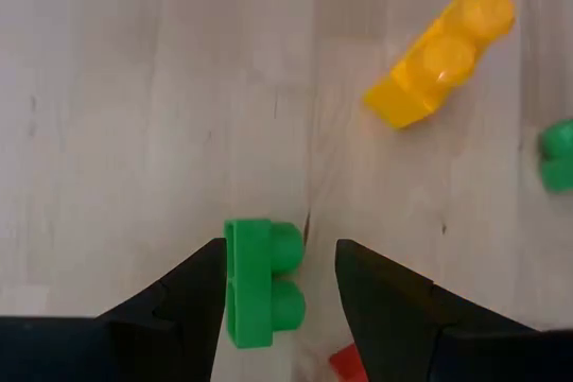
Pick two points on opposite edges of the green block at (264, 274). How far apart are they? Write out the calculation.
True size ≈ 6.1 cm
Edge pixels: (263, 220), (267, 346)
Size in pixels = sqrt((267 - 263)^2 + (346 - 220)^2) = 126 px
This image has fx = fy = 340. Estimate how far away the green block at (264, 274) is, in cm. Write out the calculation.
Distance = focal length * true size / size in pixels = 340 * 6.1 / 126 = 16.5 cm
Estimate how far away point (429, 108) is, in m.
0.17
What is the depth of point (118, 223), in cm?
19.5
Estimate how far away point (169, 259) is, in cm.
19.6
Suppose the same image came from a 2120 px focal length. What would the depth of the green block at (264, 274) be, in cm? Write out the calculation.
Distance = focal length * true size / size in pixels = 2120 * 6.1 / 126 = 102.6 cm
